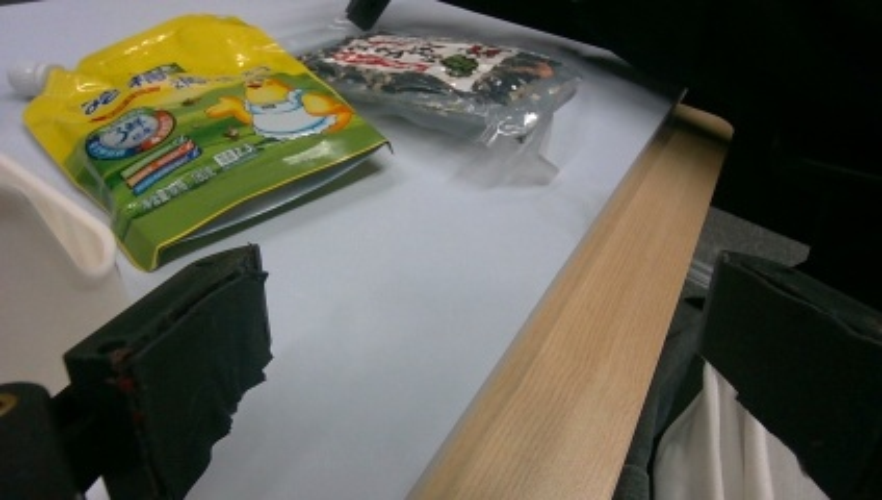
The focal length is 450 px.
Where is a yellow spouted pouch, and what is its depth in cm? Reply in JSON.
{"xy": [192, 126], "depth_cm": 23.1}
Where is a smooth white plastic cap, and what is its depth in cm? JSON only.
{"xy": [28, 73], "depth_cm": 27.4}
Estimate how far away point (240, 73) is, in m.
0.291
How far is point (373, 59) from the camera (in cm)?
30.3
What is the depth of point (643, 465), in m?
0.183
